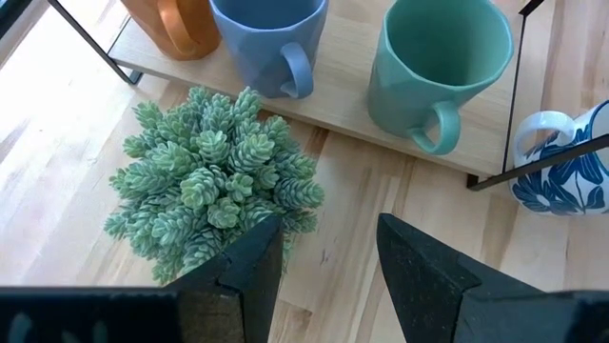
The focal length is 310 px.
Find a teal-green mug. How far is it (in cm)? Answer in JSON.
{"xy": [444, 50], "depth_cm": 26.0}
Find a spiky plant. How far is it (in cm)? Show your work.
Location: (221, 172)
Opposite edges: (119, 196), (314, 162)
Size in pixels = √((314 - 119)² + (196 - 162)²) = 198 px
Real size ≈ 12.6 cm
Depth = focal length × real size / size in pixels = 310 × 12.6 / 198 = 19.7 cm
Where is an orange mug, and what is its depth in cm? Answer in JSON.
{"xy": [176, 20], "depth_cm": 22.6}
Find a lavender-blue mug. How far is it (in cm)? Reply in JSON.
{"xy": [278, 20], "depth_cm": 28.9}
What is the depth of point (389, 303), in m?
0.286
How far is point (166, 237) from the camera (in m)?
0.167
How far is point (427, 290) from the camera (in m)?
0.072
